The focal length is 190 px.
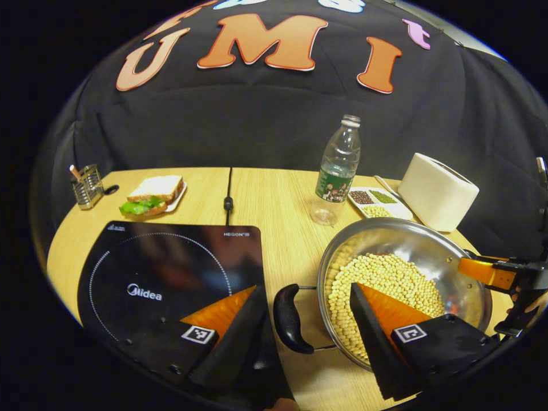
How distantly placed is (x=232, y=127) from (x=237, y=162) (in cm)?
13.7

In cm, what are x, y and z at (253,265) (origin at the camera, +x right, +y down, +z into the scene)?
(-2.7, 8.4, 21.4)

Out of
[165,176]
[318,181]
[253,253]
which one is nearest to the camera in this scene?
[253,253]

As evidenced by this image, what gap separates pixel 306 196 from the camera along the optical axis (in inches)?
16.88

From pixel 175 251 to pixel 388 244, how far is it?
0.331 m

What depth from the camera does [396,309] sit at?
8.1 cm

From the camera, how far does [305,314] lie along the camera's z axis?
190 mm

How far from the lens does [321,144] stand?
0.545 metres

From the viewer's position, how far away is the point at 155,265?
18.7 cm

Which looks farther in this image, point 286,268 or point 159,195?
point 159,195

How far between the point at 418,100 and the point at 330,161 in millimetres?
537

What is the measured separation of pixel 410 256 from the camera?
0.814 feet

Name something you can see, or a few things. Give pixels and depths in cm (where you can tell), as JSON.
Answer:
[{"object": "black loop handle", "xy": [288, 318]}, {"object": "shiny round metal pot", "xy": [439, 257], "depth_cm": 20.7}, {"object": "flat black induction cooktop", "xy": [165, 274], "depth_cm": 18.0}]

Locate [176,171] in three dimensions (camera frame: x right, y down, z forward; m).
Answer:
(-0.300, -0.115, 0.490)

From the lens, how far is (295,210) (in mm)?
378

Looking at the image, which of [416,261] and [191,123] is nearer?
[416,261]

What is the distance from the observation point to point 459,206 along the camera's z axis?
0.270 m

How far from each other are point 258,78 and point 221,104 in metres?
0.132
